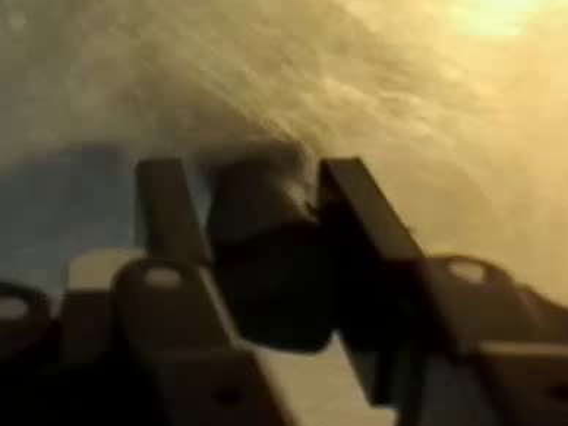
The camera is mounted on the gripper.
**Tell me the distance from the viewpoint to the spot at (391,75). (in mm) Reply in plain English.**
It's roughly 185 millimetres from the lens.

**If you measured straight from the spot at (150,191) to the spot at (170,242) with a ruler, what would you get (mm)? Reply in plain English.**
I get 18 millimetres.

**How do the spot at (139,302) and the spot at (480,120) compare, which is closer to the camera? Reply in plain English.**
Going with the spot at (139,302).

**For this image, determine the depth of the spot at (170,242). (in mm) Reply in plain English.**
Around 139 millimetres.

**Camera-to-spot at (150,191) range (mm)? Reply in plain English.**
155 millimetres.

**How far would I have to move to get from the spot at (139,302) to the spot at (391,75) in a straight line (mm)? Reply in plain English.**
Just about 78 millimetres.

